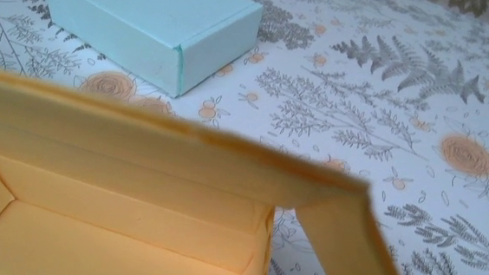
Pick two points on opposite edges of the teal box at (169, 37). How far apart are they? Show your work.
Real size: about 15.3 cm
Opposite edges: (78, 37), (256, 37)
Size in the image = 256 - 78 = 178 px
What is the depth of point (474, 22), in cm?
42.6
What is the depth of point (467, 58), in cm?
36.8
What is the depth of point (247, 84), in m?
0.288
